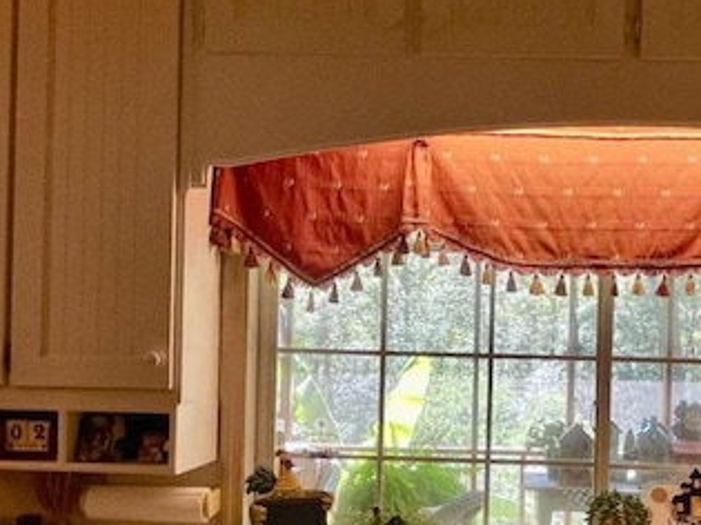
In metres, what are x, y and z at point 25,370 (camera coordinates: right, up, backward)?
(-0.71, -0.24, -2.13)

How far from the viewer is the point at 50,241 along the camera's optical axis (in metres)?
2.15

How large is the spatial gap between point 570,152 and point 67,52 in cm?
122

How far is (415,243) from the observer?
2.41 metres

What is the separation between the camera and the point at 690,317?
7.98ft

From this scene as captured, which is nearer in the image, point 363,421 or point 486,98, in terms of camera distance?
point 486,98

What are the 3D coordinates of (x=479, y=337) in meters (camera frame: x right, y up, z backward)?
(0.36, -0.21, -2.53)

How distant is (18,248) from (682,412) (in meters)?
1.70

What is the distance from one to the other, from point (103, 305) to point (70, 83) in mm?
495

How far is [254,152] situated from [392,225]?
466 millimetres

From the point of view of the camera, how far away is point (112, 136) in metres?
2.15

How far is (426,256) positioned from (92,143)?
849 mm

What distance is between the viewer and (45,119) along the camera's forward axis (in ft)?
7.14

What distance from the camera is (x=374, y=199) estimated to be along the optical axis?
7.98 ft

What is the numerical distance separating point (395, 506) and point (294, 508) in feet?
0.93

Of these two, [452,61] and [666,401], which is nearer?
[452,61]

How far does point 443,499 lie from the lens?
2.49 metres

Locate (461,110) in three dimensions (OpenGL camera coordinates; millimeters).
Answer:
(245, 329, -2023)

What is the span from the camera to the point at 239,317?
8.16ft

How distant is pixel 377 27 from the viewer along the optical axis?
2.07 m

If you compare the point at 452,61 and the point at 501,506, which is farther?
the point at 501,506
